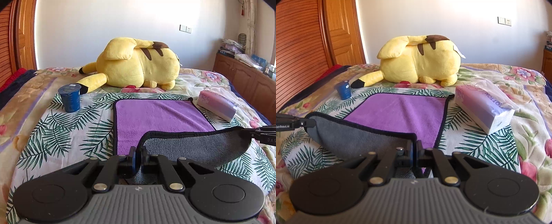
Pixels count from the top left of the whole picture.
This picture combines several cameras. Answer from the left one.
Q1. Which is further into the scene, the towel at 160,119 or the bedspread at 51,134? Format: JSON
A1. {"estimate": "towel"}

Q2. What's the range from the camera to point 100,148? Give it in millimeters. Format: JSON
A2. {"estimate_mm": 242}

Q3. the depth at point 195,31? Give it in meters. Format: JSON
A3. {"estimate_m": 1.231}

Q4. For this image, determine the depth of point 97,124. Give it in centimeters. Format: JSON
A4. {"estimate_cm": 29.9}

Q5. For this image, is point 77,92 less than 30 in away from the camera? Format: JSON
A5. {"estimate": true}

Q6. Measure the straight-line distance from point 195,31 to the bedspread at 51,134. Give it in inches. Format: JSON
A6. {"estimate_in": 69.7}

